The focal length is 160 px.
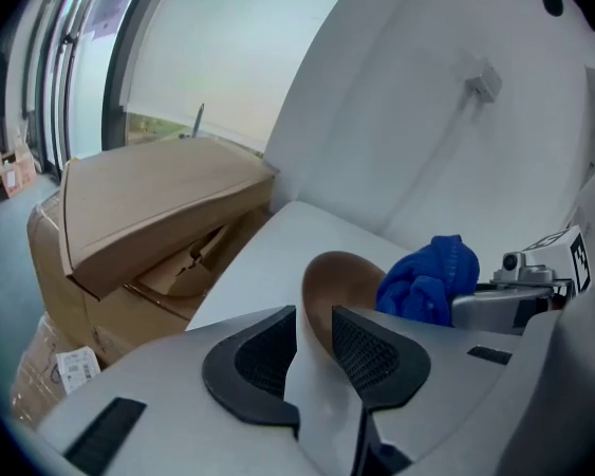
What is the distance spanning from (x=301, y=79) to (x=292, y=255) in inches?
11.55

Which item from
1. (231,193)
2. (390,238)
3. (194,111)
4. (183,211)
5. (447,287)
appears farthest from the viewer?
(194,111)

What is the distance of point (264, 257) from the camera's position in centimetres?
19.7

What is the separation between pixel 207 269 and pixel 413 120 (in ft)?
1.489

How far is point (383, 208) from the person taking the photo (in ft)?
1.222

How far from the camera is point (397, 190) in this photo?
0.340m

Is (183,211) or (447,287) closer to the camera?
(447,287)

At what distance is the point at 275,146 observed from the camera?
27.8cm

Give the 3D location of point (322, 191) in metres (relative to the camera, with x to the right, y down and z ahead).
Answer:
(0.058, -0.105, 0.352)

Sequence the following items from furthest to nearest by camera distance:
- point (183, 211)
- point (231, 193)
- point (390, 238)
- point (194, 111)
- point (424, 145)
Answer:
point (194, 111)
point (390, 238)
point (424, 145)
point (231, 193)
point (183, 211)

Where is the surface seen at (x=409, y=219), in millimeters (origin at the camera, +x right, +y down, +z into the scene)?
(310, -49, 382)

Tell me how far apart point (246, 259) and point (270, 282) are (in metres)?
0.039

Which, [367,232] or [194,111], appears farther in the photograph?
[194,111]

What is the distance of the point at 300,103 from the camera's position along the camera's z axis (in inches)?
8.99

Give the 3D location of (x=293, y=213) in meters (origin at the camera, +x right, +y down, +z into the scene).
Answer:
(-0.008, -0.047, 0.302)

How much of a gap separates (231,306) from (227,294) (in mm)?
12

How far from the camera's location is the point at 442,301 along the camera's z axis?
74 millimetres

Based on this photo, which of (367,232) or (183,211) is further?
(367,232)

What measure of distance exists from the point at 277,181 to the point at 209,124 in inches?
20.20

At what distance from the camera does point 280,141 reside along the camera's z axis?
27.2 cm

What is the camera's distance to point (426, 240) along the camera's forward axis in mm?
407

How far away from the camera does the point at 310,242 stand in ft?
0.837

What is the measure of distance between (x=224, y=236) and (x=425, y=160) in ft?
1.456
